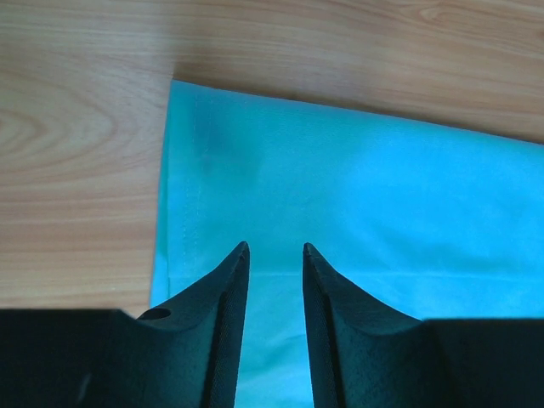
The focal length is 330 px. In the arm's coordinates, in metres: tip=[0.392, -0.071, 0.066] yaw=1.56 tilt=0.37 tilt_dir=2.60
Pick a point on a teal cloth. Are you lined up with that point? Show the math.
Teal cloth: pixel (426, 212)
Going straight down, the gripper lands at: (258, 193)
Error right in the picture ≈ 0.114 m
Error up in the picture ≈ -0.025 m
Picture right, in the arm's axes = (cos(yaw), sin(yaw)) = (cos(1.56), sin(1.56)) = (0.011, 1.000)
Picture up, in the arm's axes = (-sin(yaw), cos(yaw)) = (-1.000, 0.011)
Move = error right × picture right + error up × picture up = 0.114 × (0.011, 1.000) + (-0.025) × (-1.000, 0.011) = (0.026, 0.114) m
Target = tip + move = (0.392, -0.071) + (0.026, 0.114) = (0.418, 0.043) m
Length of the move = √(0.026² + 0.114²) = 0.117 m
Lined up (within 0.02 m)? 0.117 ≥ 0.02, so no
